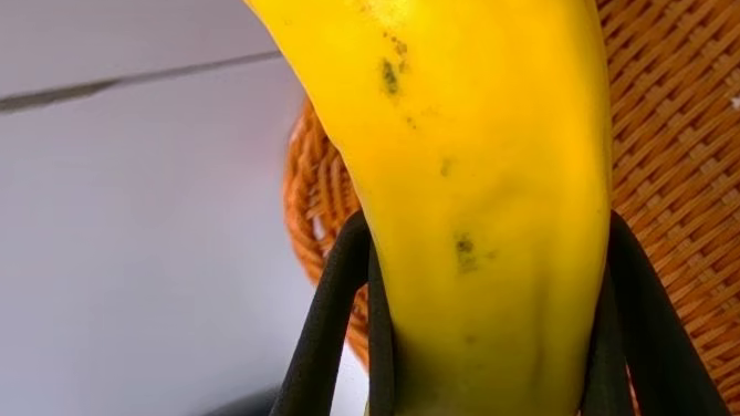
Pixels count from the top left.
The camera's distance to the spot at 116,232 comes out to 27.7 cm.
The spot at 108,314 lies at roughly 32.0 cm from the camera.
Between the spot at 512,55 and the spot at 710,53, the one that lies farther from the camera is the spot at 710,53.
